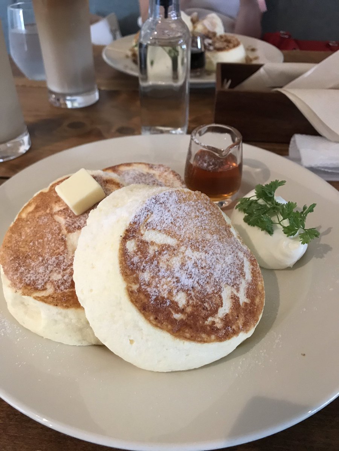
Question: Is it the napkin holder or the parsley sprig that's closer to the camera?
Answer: parsley sprig

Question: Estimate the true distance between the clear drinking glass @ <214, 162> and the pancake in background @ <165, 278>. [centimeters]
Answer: 13.1

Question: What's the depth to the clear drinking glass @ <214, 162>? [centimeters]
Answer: 37.9

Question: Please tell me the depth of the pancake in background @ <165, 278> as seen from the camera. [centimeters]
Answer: 28.3

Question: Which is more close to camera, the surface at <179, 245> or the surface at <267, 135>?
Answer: surface at <179, 245>

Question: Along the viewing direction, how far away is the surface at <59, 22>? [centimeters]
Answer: 43.9

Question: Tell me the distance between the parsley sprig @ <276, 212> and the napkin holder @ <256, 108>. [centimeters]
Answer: 13.5

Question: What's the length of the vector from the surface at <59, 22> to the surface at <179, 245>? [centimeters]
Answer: 26.9

